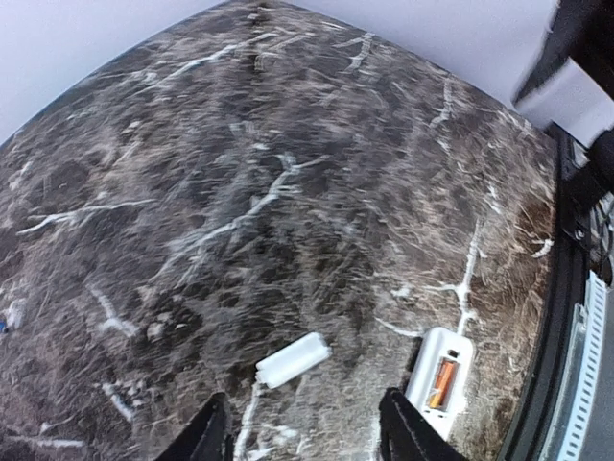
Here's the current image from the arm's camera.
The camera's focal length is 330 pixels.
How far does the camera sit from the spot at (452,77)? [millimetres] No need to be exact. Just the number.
509
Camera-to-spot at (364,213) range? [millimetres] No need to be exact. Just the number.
333
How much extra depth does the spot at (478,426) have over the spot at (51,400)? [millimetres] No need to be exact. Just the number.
32
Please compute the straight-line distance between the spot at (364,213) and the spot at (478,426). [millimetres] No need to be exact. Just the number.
241
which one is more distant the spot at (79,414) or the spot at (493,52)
spot at (493,52)
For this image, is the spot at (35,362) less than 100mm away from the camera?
No
